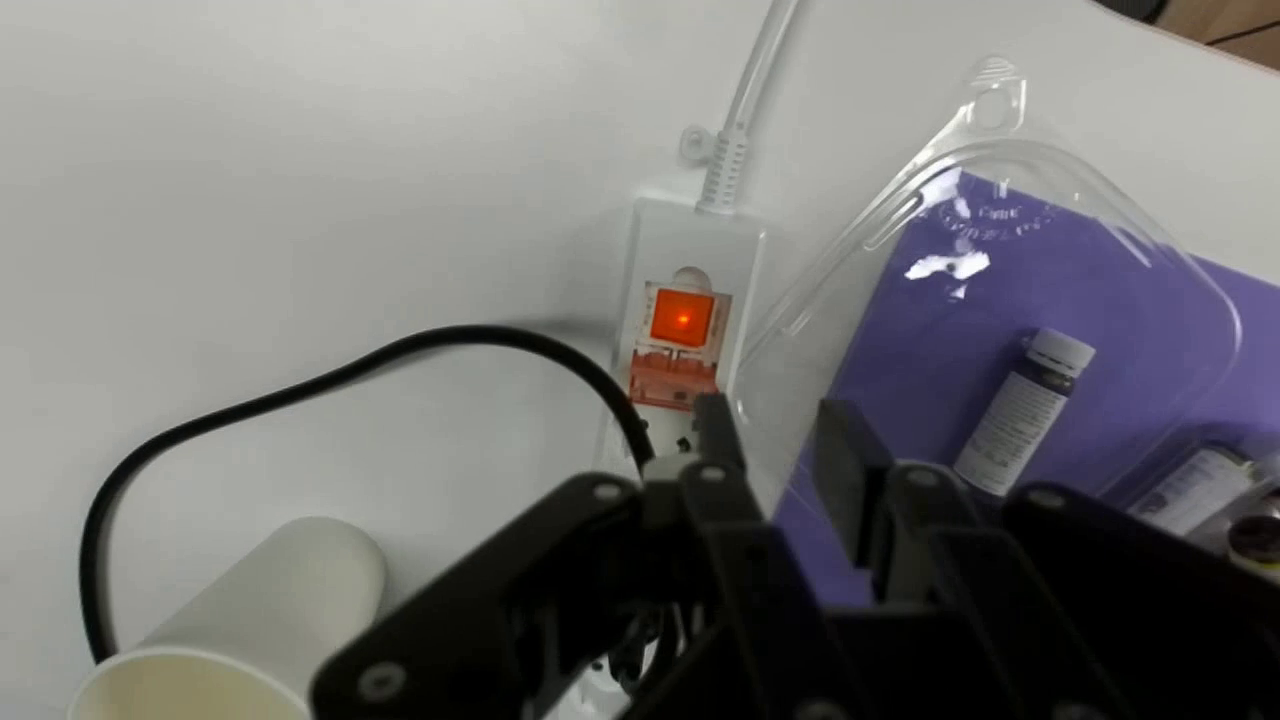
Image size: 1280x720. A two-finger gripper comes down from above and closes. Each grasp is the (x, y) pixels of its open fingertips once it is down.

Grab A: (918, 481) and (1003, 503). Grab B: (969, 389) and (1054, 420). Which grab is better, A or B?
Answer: B

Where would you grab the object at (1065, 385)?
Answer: [[959, 382], [1065, 423]]

